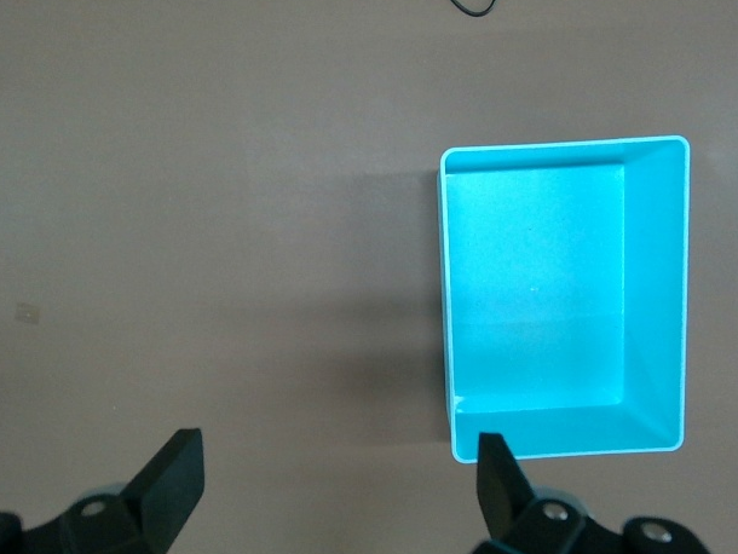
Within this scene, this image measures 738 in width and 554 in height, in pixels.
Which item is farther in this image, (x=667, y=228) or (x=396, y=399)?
(x=396, y=399)

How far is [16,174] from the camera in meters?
0.558

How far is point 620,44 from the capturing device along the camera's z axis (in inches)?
20.82

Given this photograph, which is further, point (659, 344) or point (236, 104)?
point (236, 104)

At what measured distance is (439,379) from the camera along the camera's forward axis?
579 millimetres

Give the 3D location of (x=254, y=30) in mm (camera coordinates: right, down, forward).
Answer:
(-131, -283, 534)

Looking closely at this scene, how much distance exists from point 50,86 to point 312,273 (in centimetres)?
37.6

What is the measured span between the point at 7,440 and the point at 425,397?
53.2 centimetres

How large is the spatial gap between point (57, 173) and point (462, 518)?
2.158 ft

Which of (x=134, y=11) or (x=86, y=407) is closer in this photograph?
(x=134, y=11)

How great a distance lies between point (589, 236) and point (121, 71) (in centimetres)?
58.3

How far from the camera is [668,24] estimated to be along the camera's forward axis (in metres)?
0.526

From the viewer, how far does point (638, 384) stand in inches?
21.23

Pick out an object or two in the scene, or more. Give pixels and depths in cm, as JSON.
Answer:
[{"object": "box", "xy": [565, 149], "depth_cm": 45.9}]

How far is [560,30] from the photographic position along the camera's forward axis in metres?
0.529

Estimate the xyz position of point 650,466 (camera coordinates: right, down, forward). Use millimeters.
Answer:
(359, 242, 588)

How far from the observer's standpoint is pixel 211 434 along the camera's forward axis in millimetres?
592

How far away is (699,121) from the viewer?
1.763ft
